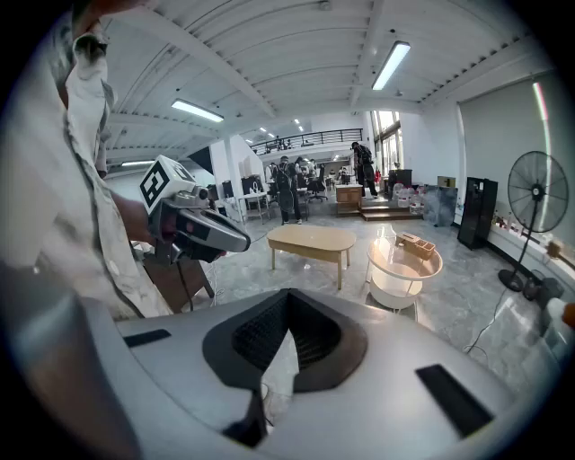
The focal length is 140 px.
- relative depth pixel 374,254 wrt pixel 199,217 (m): 1.00
- pixel 414,234 depth estimate (m): 2.00
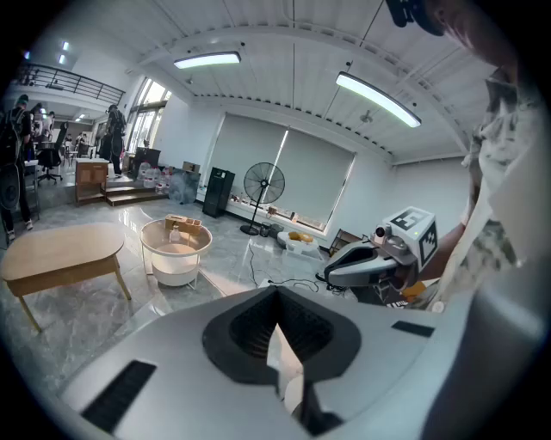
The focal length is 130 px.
- relative depth pixel 193,149 wrt the wooden box at 191,229 (m): 1.96
- pixel 201,271 depth estimate (m): 1.31
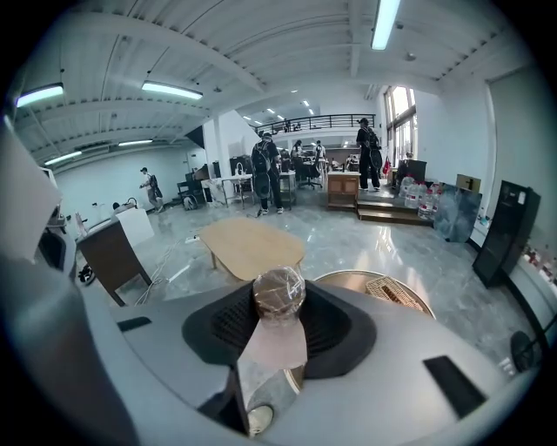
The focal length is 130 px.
- relative depth pixel 287,212 wrt pixel 171,266 (m): 1.47
- pixel 333,212 depth estimate (m): 2.66
